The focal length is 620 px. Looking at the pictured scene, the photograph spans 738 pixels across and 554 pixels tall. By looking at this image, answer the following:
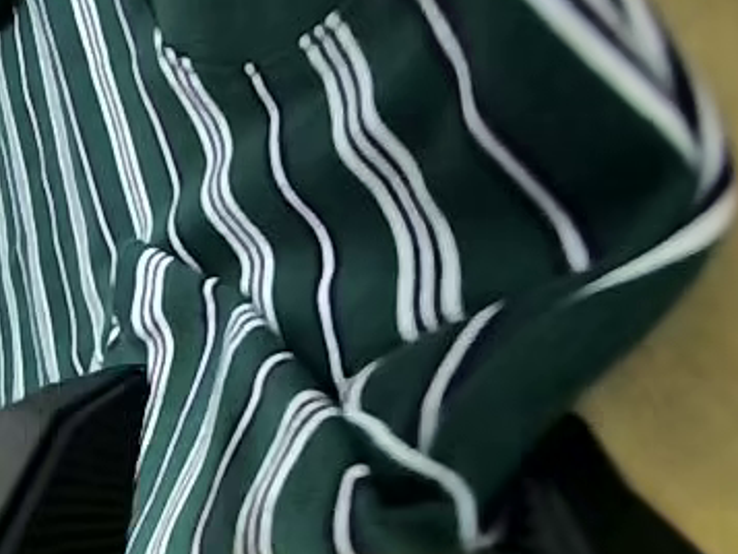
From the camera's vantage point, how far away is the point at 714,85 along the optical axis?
0.276 ft

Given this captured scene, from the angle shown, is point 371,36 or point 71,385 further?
point 371,36

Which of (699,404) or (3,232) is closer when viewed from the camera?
(699,404)

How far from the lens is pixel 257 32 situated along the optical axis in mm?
125

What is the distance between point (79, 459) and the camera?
66 mm

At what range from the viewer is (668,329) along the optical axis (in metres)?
0.081

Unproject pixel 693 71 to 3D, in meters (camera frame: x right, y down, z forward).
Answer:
(0.038, -0.024, 0.084)

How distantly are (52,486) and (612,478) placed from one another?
5.9cm

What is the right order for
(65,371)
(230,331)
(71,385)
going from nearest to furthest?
1. (71,385)
2. (230,331)
3. (65,371)

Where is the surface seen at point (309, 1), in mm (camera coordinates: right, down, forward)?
(-11, -50, 117)

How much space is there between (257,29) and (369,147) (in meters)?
0.039

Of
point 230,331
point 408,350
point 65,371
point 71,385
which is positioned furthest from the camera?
point 65,371

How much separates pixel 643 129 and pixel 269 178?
65 mm

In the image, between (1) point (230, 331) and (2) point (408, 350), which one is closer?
(2) point (408, 350)

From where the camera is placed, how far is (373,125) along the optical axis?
10.7 cm

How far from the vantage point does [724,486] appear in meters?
0.081

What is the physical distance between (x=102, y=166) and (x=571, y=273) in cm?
14.4

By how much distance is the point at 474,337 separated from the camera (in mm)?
88

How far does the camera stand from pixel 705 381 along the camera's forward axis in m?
0.084

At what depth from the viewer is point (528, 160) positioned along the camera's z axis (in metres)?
0.092

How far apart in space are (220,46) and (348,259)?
0.191 feet

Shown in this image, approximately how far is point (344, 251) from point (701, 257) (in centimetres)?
5.4

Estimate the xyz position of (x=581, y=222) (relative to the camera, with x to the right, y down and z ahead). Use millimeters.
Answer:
(28, -7, 90)
